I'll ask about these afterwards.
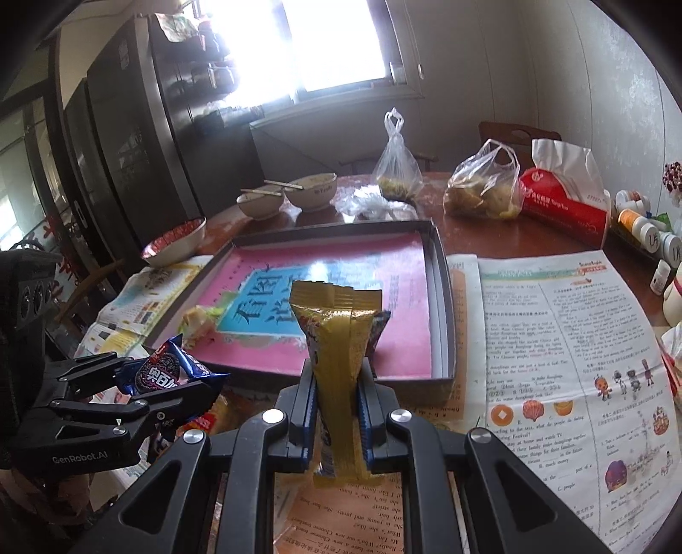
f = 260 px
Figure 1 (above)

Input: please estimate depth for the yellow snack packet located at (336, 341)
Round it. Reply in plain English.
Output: Relative to the camera, the yellow snack packet located at (336, 341) sits at a depth of 10cm.
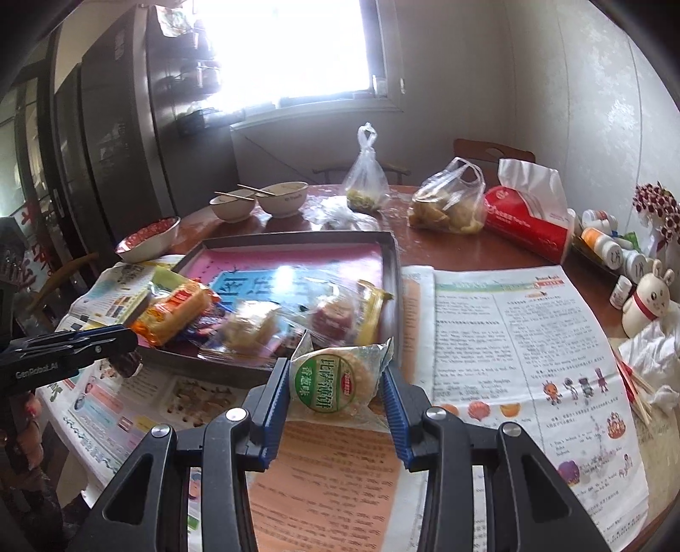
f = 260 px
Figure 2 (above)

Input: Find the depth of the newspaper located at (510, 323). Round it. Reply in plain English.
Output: Measured from the camera, the newspaper located at (510, 323) is 24cm away.
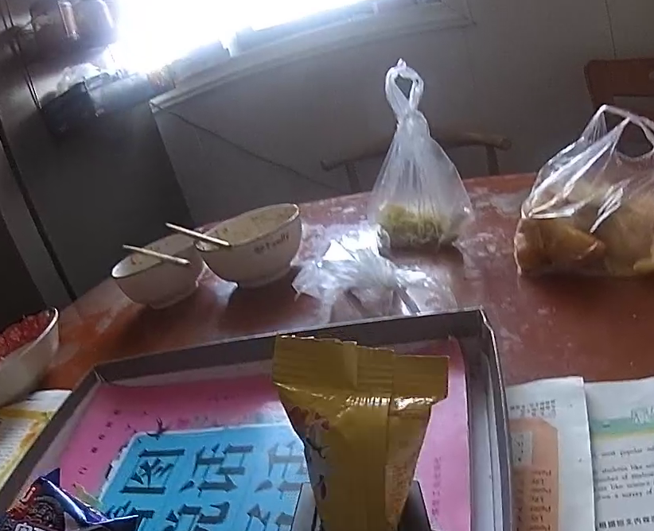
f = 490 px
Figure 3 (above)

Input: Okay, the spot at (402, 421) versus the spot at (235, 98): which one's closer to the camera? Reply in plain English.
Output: Of the spot at (402, 421) and the spot at (235, 98), nearest the camera position is the spot at (402, 421).
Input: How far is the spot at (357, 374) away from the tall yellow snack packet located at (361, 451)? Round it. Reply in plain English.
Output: The distance of the spot at (357, 374) from the tall yellow snack packet located at (361, 451) is about 2cm.
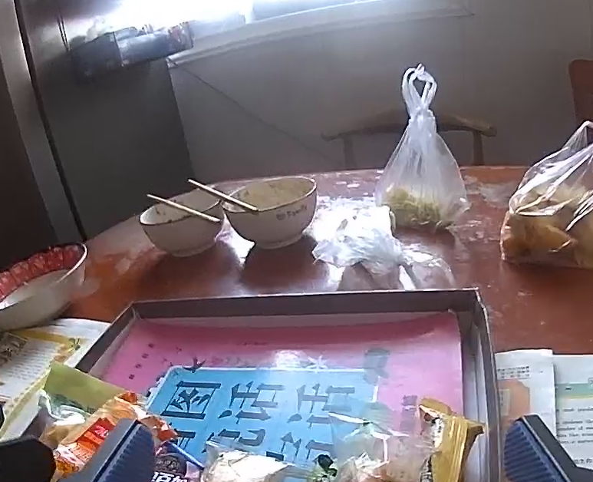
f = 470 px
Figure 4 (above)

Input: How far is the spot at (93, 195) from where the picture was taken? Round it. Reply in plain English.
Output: The depth of the spot at (93, 195) is 107cm.
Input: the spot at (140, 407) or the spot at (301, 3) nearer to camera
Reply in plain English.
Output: Depth-wise, of the spot at (140, 407) and the spot at (301, 3), the nearer is the spot at (140, 407).
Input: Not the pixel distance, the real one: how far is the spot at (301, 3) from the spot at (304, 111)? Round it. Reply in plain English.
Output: The Euclidean distance from the spot at (301, 3) to the spot at (304, 111) measures 35cm.
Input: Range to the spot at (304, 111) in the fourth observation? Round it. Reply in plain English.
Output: From where the picture was taken, the spot at (304, 111) in the fourth observation is about 137cm away.
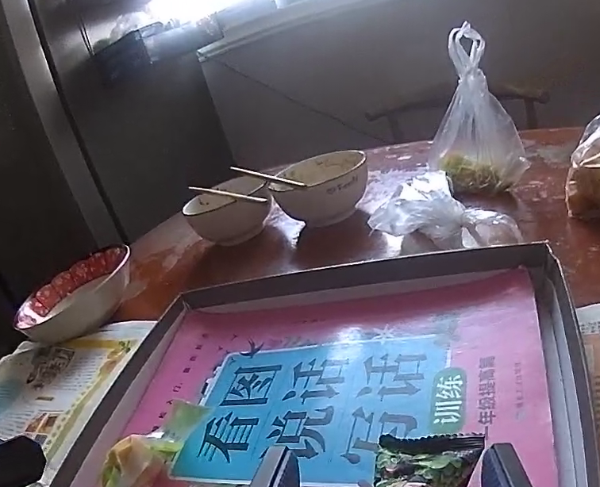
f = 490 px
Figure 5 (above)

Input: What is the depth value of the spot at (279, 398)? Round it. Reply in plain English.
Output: From where the picture was taken, the spot at (279, 398) is about 30cm away.
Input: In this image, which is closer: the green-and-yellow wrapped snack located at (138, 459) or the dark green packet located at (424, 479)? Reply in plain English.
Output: Between the green-and-yellow wrapped snack located at (138, 459) and the dark green packet located at (424, 479), the lens is nearest to the dark green packet.
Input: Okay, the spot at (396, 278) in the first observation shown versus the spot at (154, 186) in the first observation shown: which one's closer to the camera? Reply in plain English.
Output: The nearer to the camera, of the spot at (396, 278) in the first observation shown and the spot at (154, 186) in the first observation shown, is the spot at (396, 278) in the first observation shown.
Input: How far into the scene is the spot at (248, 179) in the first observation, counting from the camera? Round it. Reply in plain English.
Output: The estimated depth of the spot at (248, 179) in the first observation from the camera is 120cm.
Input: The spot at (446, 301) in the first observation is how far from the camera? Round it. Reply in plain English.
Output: The spot at (446, 301) in the first observation has a depth from the camera of 21cm.
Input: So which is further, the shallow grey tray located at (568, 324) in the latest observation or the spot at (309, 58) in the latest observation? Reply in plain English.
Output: Comparing the shallow grey tray located at (568, 324) in the latest observation with the spot at (309, 58) in the latest observation, the object at greater depth is the spot at (309, 58) in the latest observation.
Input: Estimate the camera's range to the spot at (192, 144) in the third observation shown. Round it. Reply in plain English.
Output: The picture puts the spot at (192, 144) in the third observation shown at a depth of 139cm.
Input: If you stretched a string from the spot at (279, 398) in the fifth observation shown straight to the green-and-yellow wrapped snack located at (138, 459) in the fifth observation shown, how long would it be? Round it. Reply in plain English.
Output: Taking depth into account, the spot at (279, 398) in the fifth observation shown and the green-and-yellow wrapped snack located at (138, 459) in the fifth observation shown are 10cm apart.
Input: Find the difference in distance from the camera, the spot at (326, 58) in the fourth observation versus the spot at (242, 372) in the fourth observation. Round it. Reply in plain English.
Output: How much farther the spot at (326, 58) in the fourth observation is than the spot at (242, 372) in the fourth observation from the camera: 95cm.
